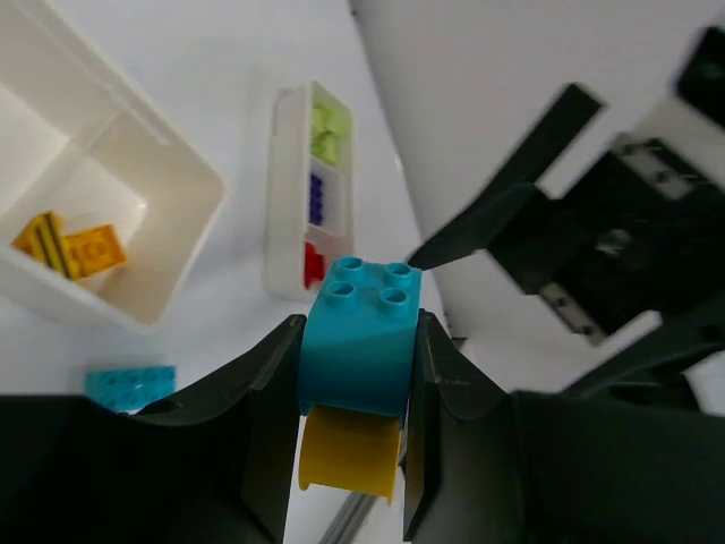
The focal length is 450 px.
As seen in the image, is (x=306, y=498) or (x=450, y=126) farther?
(x=450, y=126)

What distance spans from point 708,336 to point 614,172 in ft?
0.28

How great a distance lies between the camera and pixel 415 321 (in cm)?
13.0

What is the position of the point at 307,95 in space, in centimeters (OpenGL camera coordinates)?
(-6.4, 20.8, -51.3)

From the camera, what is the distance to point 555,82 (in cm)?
72.0

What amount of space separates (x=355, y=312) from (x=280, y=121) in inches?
18.24

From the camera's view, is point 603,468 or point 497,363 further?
point 497,363

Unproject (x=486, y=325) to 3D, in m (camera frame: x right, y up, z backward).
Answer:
(0.261, -0.105, -0.938)

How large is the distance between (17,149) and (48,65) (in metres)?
0.07

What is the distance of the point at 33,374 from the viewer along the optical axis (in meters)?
0.30

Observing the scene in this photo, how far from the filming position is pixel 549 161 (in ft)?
0.70

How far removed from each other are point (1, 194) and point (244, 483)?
0.33 m

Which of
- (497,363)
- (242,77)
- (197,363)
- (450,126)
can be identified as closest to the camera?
(197,363)

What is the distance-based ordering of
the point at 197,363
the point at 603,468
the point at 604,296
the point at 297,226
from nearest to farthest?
the point at 603,468 → the point at 604,296 → the point at 197,363 → the point at 297,226

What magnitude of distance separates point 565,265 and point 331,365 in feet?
0.55

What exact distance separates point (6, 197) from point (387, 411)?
32.4 centimetres

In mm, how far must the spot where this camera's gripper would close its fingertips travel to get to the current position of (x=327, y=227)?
436

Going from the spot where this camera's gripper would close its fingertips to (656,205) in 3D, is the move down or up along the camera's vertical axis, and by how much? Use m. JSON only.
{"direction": "up", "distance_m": 0.049}

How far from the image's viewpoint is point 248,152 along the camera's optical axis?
50.4cm

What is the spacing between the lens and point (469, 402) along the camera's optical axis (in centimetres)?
7.6

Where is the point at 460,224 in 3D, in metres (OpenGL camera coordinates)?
(0.047, 0.025, -0.215)

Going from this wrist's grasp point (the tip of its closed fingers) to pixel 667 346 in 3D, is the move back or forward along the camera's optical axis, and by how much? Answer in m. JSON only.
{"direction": "forward", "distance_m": 0.029}

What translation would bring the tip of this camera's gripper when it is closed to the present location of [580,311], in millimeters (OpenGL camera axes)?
(122, -2, -86)

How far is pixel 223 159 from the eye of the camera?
0.47m

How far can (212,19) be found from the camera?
0.49 m

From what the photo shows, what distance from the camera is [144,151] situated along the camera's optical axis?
337mm

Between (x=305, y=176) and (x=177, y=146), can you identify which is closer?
(x=177, y=146)
